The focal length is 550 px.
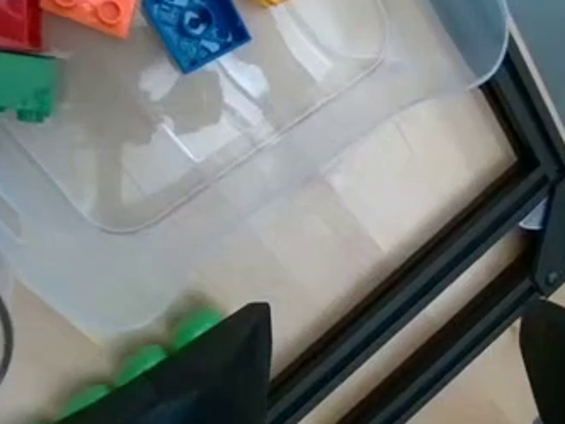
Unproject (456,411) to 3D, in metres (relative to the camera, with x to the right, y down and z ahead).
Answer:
(0.118, 0.135, 0.354)

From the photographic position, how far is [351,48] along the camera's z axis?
27.6 centimetres

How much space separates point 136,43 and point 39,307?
0.424 feet

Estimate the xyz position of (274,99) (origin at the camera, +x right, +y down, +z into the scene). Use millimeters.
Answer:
(-3, -54, 273)

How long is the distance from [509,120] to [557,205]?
58 mm

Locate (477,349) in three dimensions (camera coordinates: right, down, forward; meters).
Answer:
(0.119, 0.084, 0.321)

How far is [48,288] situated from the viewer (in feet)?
0.875

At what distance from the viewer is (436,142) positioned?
0.987ft

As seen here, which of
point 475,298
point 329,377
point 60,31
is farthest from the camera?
point 475,298

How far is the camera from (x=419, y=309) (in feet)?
0.992

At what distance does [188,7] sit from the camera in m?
0.237

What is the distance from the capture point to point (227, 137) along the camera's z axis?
271 millimetres

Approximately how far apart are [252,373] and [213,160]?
192 millimetres

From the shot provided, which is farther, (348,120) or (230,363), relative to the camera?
(348,120)

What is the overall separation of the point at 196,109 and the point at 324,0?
0.080 m

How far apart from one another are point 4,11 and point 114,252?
0.366 ft

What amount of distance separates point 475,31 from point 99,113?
0.544ft

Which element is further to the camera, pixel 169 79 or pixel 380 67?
pixel 380 67

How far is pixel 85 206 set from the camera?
0.860 feet

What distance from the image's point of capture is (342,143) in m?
0.287

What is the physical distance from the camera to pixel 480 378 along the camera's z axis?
352mm

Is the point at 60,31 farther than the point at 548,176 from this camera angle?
No

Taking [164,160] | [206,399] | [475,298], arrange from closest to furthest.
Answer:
[206,399], [164,160], [475,298]
